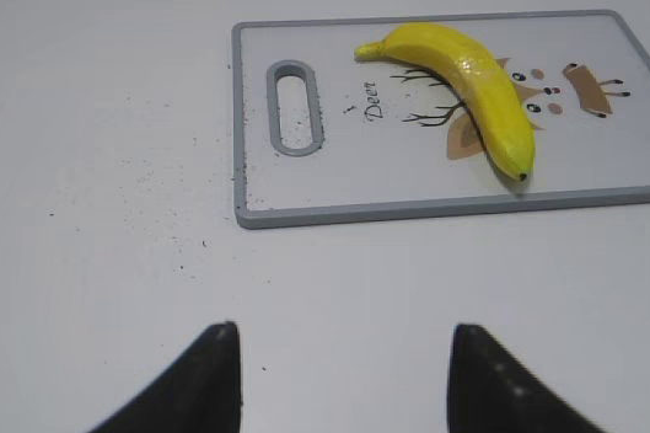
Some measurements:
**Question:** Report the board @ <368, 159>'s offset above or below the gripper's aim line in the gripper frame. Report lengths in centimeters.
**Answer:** 4.9 down

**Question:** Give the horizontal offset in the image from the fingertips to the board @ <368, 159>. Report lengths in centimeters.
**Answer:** 2.1 right

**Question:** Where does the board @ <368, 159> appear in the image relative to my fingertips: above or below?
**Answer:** above

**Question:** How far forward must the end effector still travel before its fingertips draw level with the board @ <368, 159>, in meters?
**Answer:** 0.329

